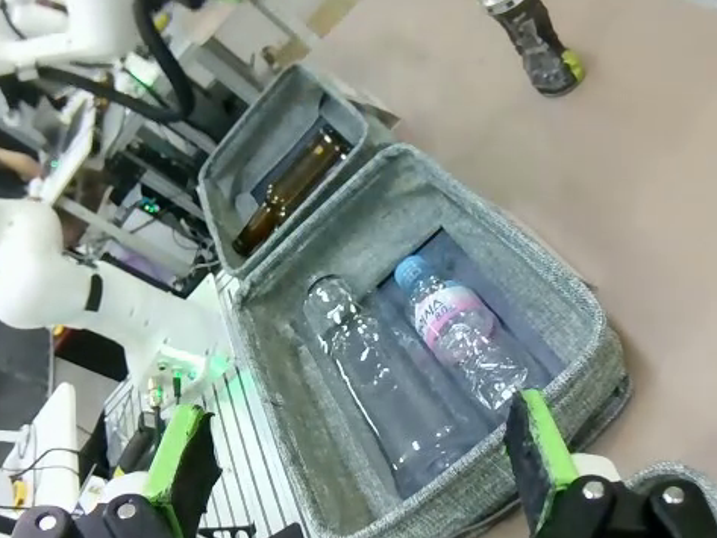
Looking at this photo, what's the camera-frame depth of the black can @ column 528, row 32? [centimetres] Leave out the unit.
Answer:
43.9
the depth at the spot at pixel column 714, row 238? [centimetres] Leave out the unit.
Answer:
34.5
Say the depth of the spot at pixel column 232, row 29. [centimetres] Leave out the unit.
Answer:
302.8
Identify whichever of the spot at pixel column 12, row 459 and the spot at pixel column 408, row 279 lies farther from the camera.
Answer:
spot at pixel column 12, row 459
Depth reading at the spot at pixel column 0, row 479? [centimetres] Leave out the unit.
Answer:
84.6
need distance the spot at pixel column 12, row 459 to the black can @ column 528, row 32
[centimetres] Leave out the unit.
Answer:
115.7
